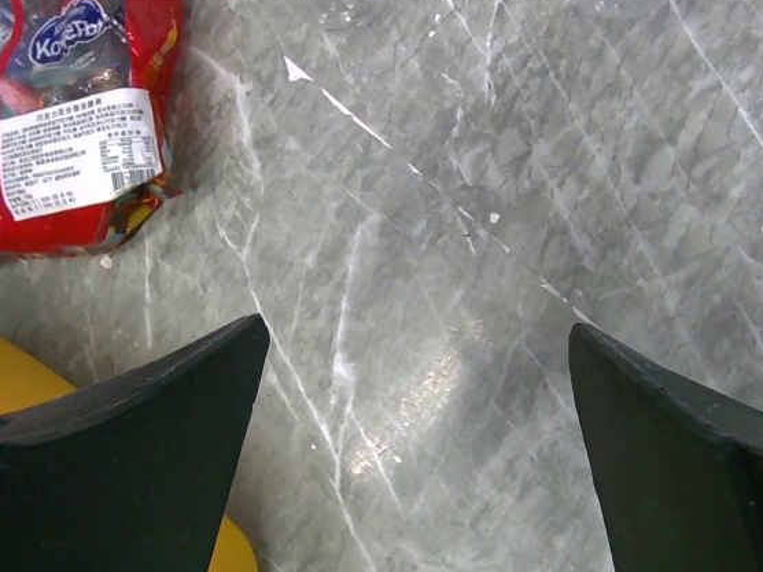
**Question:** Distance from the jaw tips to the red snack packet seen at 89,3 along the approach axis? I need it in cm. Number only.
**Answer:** 22.4

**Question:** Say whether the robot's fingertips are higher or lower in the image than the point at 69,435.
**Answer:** higher

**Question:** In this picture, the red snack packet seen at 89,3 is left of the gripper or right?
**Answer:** left

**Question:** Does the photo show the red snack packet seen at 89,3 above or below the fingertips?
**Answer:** above

